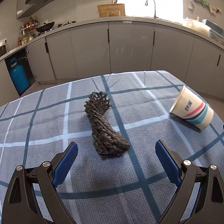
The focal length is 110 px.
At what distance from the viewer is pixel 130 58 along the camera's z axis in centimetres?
97.1

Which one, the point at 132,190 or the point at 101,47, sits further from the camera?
the point at 101,47

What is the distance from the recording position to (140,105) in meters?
0.229

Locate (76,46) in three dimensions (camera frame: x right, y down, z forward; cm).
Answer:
(-38.8, -72.0, 95.5)

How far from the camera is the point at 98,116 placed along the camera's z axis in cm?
17.4

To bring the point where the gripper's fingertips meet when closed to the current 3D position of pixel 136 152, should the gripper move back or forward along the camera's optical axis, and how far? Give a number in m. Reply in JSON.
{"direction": "forward", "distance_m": 0.027}

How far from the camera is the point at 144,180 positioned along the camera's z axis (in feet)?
0.403

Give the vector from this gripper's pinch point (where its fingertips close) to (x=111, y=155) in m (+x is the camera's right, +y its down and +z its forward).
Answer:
(-0.005, 0.031, 0.024)

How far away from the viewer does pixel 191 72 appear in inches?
33.90

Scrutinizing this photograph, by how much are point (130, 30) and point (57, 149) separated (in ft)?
3.425

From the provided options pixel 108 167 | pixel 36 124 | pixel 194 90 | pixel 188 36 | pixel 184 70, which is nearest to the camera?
pixel 108 167

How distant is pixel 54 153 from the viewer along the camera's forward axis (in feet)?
0.511

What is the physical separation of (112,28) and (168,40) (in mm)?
543

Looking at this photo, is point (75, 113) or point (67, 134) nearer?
point (67, 134)

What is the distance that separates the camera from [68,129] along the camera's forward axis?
0.189 metres

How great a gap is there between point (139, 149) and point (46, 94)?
0.307 meters

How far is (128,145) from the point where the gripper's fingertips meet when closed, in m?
0.021

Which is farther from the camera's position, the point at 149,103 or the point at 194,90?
the point at 194,90

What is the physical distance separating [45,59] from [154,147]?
1558 mm

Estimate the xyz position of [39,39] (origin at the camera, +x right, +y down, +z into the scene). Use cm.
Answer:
(-95.4, -93.5, 89.0)

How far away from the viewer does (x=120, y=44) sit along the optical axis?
0.885 metres

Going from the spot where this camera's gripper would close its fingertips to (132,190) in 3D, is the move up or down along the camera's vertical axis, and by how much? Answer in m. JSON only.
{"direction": "down", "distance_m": 0.070}

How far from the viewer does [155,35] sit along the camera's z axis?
729 millimetres

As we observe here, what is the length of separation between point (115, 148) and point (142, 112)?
0.111 m

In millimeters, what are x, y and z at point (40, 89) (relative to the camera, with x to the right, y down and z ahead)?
(-1154, -365, 1389)

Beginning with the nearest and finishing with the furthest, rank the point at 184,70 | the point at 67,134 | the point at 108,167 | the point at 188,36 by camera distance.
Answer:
the point at 108,167 → the point at 67,134 → the point at 188,36 → the point at 184,70

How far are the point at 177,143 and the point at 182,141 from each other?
0.014 meters
